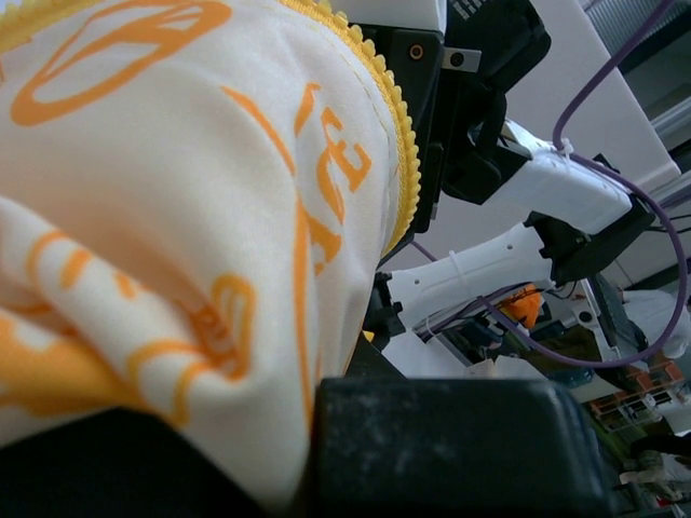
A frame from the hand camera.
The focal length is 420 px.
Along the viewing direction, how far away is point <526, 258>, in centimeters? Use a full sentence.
The distance between the lens and point <526, 258> is 49.8 centimeters.

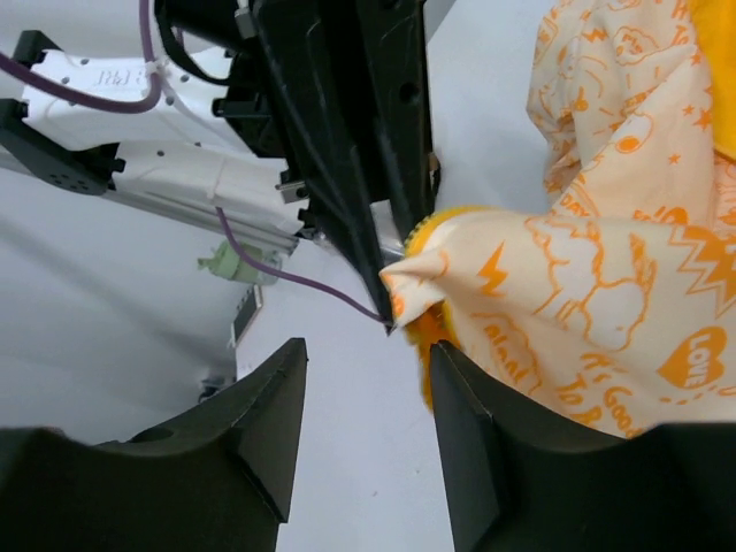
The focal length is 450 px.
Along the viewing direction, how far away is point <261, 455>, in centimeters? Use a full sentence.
The distance between the lens and point <261, 455> is 8.6 centimeters.

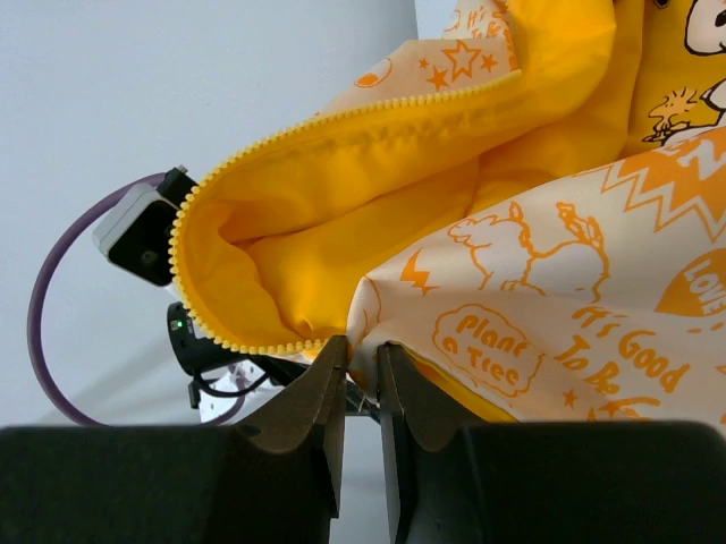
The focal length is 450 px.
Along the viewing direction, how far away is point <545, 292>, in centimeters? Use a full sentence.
The distance between the lens and point <545, 292> is 15.2 centimeters.

